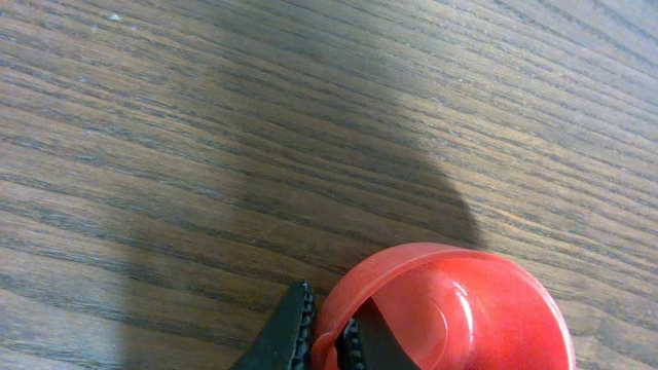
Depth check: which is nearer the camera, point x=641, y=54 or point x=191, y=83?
Of point x=641, y=54 and point x=191, y=83, the lower depth value goes to point x=191, y=83.

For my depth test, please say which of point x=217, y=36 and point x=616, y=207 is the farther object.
Between point x=217, y=36 and point x=616, y=207, the one lying at greater depth is point x=616, y=207.

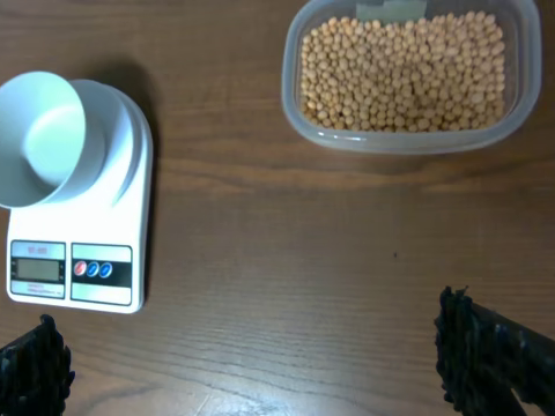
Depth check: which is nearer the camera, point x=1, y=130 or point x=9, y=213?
Of point x=1, y=130 and point x=9, y=213, the lower depth value goes to point x=1, y=130.

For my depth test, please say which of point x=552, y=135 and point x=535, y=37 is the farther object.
Between point x=552, y=135 and point x=535, y=37, the one lying at greater depth is point x=552, y=135.

